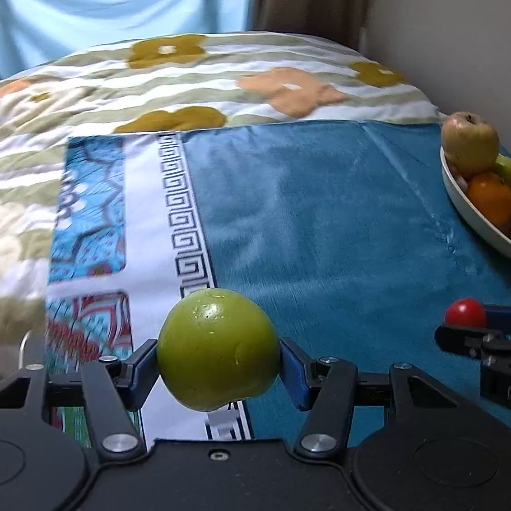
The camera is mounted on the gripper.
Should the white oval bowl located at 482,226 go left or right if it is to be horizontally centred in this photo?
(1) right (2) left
2
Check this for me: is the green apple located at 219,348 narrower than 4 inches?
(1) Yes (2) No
1
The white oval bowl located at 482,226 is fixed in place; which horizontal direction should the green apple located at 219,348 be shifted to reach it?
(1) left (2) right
2
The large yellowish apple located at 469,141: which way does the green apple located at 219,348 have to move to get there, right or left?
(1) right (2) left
1
